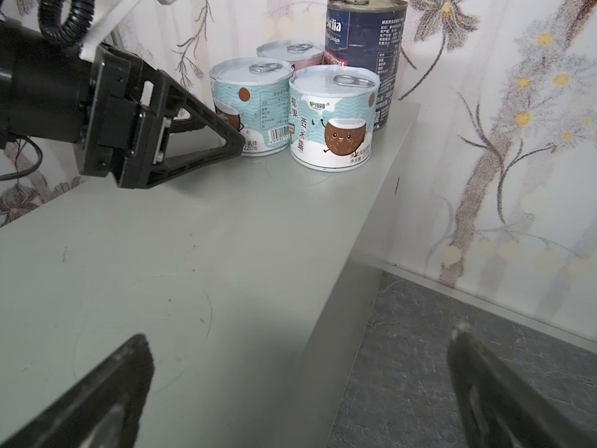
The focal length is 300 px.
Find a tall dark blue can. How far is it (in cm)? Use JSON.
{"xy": [363, 19], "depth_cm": 25.0}
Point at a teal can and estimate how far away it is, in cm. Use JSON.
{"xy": [248, 80], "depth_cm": 24.7}
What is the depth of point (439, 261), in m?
0.599
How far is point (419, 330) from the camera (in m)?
0.515
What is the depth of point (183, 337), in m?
0.143
